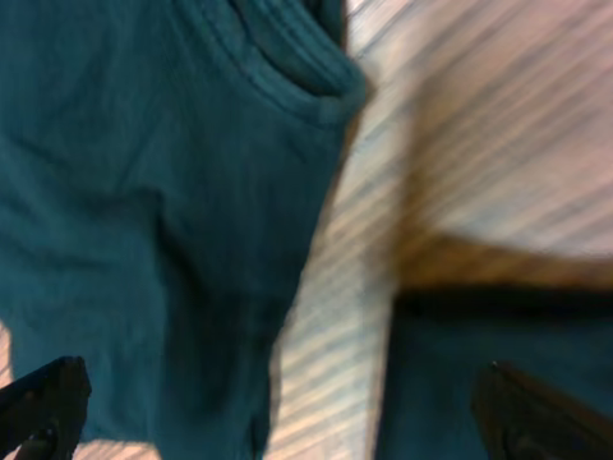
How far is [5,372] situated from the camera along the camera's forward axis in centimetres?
18.5

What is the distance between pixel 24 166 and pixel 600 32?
0.603ft

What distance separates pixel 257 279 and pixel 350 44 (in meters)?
0.082

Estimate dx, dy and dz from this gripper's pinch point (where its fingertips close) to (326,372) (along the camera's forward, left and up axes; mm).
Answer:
(65, -14, -20)

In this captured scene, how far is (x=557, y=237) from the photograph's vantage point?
132mm

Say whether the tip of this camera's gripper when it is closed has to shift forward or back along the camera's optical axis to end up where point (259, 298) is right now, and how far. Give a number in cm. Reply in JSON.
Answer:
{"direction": "forward", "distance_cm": 5.4}

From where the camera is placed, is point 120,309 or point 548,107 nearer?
point 548,107

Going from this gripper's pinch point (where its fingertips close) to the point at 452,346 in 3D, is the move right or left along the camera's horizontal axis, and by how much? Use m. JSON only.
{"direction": "right", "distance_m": 0.053}

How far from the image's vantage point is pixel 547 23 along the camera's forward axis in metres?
0.115

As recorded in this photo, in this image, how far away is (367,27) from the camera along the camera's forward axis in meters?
0.121

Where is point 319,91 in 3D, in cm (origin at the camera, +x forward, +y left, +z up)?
(12.3, -0.4, 4.1)

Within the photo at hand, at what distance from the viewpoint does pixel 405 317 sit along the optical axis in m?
0.145

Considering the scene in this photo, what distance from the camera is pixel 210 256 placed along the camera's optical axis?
145 mm

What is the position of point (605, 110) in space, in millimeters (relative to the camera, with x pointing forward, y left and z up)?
(120, -83, 33)

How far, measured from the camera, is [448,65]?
122 mm

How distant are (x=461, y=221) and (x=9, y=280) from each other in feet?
0.545

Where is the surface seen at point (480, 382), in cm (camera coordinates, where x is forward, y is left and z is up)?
(9.6, -3.9, -3.4)

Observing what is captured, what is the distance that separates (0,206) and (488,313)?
0.587ft

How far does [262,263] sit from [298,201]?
2.6 centimetres

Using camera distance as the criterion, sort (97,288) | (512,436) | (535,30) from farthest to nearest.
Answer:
(97,288), (535,30), (512,436)

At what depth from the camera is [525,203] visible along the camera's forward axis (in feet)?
0.429

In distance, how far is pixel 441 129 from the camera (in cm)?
12.7

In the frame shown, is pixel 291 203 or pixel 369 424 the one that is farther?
pixel 369 424

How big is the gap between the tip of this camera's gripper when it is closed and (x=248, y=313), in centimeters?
5.8

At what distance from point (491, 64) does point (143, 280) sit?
131 mm

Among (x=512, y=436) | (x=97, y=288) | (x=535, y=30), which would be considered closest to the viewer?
(x=512, y=436)

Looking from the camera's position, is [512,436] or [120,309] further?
[120,309]
